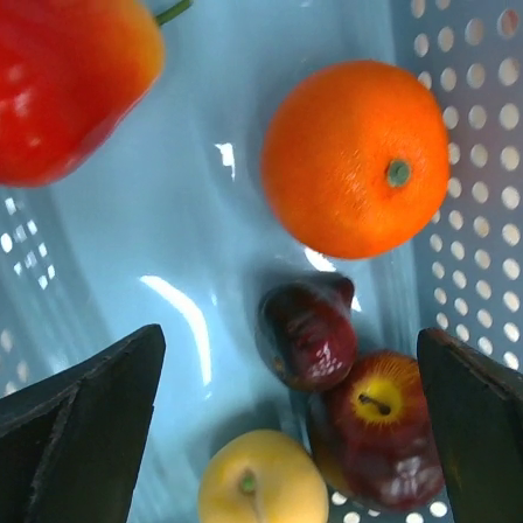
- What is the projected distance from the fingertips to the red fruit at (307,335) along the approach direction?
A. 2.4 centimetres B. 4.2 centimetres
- A.
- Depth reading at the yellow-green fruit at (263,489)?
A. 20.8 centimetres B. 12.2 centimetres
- A.
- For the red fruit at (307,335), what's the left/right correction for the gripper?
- right 0.7 centimetres
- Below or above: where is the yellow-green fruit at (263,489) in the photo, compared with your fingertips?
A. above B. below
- B.
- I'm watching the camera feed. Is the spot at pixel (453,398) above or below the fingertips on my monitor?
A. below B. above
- A.
